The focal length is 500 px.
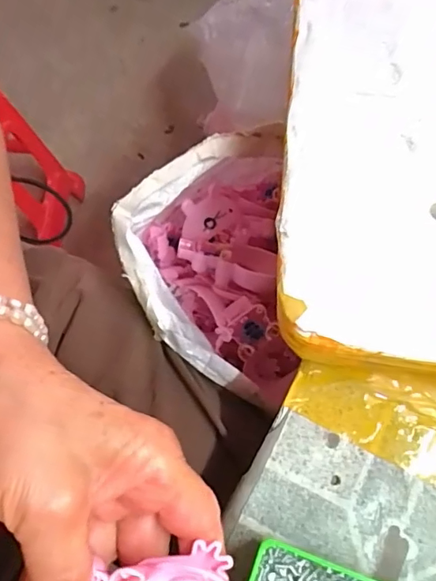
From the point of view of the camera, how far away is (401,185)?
0.284 meters

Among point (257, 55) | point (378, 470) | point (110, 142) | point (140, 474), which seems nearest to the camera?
point (140, 474)

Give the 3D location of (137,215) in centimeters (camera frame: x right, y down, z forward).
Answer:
(-6.1, -5.5, 38.8)

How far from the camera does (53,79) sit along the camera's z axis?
121.2 cm

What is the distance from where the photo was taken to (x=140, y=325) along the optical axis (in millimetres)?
369

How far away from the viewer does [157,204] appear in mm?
386

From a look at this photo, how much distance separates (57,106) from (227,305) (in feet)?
3.218

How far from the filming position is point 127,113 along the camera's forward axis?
1.176 metres

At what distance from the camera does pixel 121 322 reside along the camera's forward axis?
366mm

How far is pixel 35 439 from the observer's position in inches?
6.66

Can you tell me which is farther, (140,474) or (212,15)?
(212,15)

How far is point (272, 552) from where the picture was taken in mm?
218

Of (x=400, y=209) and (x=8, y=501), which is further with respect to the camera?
(x=400, y=209)

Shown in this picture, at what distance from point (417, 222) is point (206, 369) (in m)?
0.172

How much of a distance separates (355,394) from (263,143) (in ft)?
0.729

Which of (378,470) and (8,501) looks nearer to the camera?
(8,501)

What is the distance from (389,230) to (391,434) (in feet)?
0.376

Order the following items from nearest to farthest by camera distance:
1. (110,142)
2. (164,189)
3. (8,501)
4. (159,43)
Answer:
(8,501) → (164,189) → (110,142) → (159,43)

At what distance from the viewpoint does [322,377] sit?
269 millimetres

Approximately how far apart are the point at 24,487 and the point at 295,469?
143 millimetres

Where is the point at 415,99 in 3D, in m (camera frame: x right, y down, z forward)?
(0.117, -0.111, 0.300)

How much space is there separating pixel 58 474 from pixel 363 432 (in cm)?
16.4

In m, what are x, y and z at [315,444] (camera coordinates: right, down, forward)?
(0.053, 0.084, 0.258)
